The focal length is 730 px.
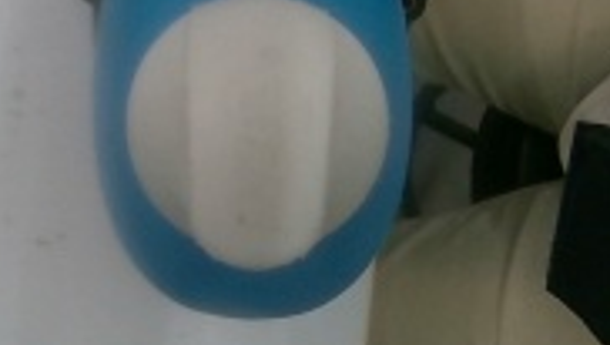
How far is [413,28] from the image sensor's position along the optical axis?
535 millimetres

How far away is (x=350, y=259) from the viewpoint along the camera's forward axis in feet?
0.403

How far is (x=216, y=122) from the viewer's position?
0.320ft

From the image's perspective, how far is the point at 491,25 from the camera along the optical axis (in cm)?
50.9

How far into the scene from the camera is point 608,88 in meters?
0.462

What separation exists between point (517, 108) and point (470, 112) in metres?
0.385

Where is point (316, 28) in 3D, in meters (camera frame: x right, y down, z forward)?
(0.001, -0.019, 0.099)

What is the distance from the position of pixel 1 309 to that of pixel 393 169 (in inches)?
11.63

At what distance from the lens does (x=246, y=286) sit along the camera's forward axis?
0.117 meters

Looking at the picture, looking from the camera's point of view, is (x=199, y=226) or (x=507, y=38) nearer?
(x=199, y=226)

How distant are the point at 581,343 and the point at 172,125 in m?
0.432

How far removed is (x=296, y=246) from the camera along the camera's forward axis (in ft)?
0.338

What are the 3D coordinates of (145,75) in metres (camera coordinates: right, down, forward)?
(-0.023, -0.014, 0.102)

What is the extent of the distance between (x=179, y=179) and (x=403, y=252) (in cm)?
42.8

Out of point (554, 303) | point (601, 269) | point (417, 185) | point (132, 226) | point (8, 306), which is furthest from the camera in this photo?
point (417, 185)

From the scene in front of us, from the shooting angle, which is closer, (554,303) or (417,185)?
(554,303)

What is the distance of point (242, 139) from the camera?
9.8 cm
